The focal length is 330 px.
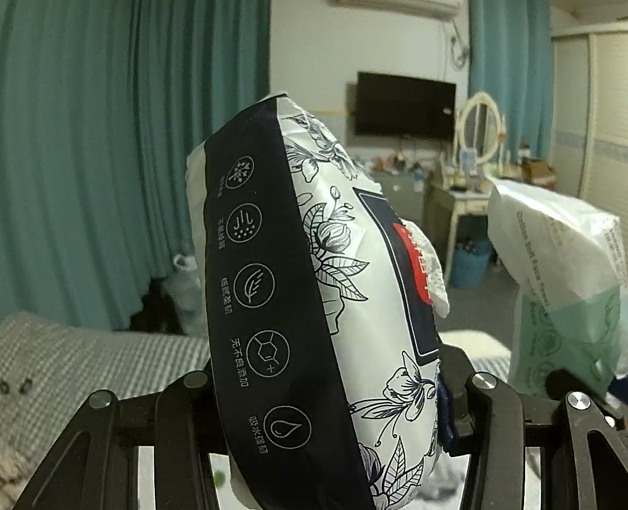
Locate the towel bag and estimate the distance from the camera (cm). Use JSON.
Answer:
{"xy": [563, 280], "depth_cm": 12.3}

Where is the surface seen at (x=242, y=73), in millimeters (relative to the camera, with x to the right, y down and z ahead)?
(-492, -1179, 1935)

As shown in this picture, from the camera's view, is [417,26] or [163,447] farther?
[417,26]

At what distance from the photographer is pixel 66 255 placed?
46.73 inches

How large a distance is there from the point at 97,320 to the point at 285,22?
2.079 m

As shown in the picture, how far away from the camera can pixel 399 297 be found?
74 mm

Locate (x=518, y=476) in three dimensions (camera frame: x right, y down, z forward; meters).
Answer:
(0.038, 0.044, 0.045)

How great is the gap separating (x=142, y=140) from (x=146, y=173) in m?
0.229

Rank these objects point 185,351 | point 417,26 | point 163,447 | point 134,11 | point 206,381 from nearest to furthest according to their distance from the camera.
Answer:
point 163,447
point 206,381
point 185,351
point 134,11
point 417,26

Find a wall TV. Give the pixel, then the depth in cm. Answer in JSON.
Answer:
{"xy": [406, 104], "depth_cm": 200.9}

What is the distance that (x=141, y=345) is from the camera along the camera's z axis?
2.285ft

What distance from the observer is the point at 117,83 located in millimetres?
1564

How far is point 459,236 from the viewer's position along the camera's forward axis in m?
2.337

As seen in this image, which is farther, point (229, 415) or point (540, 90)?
point (540, 90)

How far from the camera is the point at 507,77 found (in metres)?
1.978

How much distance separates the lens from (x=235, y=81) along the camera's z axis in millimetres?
1959

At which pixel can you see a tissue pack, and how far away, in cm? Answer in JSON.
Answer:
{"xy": [308, 302], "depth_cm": 6.9}

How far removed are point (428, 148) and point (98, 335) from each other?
2.246 metres

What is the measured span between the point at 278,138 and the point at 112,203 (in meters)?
1.972

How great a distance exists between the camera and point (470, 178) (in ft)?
6.813
